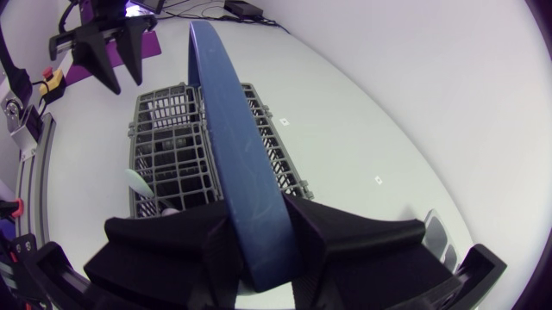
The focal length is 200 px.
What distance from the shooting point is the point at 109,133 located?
277 mm

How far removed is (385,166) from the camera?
1.279 feet

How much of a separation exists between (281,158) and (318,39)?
68.5cm

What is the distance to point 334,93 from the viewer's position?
20.68 inches

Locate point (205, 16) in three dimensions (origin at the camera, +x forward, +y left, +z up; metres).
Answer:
(0.752, 0.296, 0.611)

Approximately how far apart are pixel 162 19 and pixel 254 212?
3.271ft

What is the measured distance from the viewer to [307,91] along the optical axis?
1.615 feet

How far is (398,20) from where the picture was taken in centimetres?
39.6

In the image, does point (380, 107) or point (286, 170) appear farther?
point (380, 107)

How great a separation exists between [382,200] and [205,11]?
3.608ft

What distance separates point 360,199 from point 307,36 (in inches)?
27.12

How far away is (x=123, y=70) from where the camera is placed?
395 mm

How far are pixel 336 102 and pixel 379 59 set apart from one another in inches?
9.37

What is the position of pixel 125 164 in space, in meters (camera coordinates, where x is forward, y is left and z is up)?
(0.254, 0.229, -0.032)

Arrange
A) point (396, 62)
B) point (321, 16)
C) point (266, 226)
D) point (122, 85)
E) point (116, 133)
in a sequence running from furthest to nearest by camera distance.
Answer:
1. point (321, 16)
2. point (396, 62)
3. point (122, 85)
4. point (116, 133)
5. point (266, 226)

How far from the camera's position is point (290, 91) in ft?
1.553

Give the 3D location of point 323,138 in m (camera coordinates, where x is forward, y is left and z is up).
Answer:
(0.395, -0.113, 0.015)

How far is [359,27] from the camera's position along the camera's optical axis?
0.524m

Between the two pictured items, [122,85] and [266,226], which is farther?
[122,85]

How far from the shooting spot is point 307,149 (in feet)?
1.195

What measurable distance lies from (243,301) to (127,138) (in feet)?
1.043

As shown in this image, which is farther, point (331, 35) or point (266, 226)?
point (331, 35)

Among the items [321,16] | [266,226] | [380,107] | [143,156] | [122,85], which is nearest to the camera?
[266,226]
